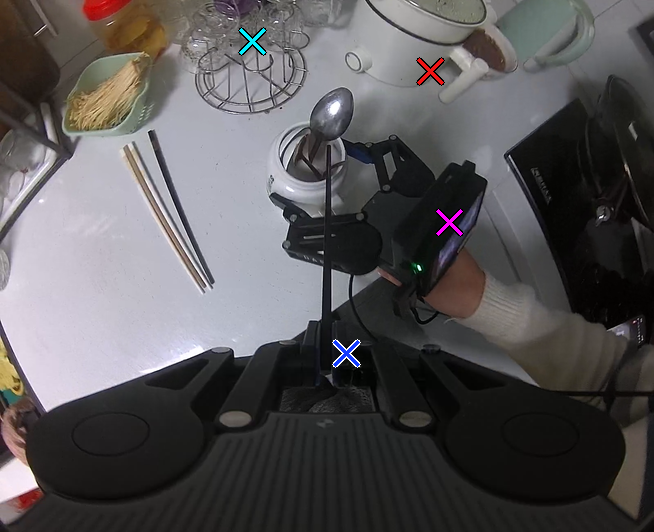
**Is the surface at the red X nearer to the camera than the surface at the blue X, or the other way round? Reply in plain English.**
Of the surface at the blue X and the surface at the red X, the shallower in depth is the surface at the blue X.

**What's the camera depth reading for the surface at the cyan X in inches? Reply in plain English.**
The surface at the cyan X has a depth from the camera of 15.5 in.

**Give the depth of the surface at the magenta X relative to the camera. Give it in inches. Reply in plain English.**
Along the camera's viewing axis, the surface at the magenta X is 7.8 in out.

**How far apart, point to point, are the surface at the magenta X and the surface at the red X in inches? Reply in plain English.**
The straight-line distance between the surface at the magenta X and the surface at the red X is 13.4 in.

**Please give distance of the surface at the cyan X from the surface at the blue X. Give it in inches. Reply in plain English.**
A string stretched from the surface at the cyan X to the surface at the blue X would measure 19.4 in.

